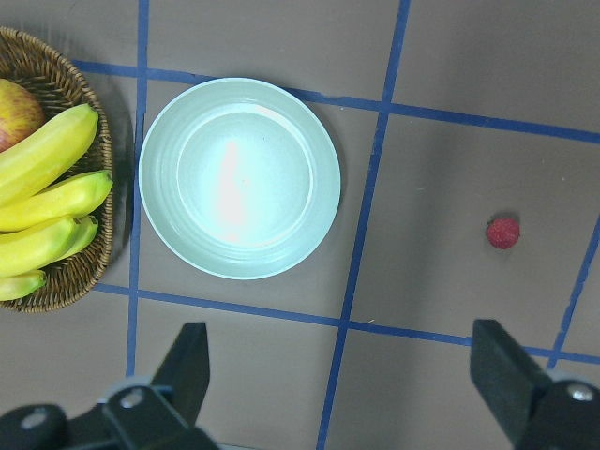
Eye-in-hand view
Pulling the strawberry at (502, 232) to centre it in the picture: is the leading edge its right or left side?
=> left
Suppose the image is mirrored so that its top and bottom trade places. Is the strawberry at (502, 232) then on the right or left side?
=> right
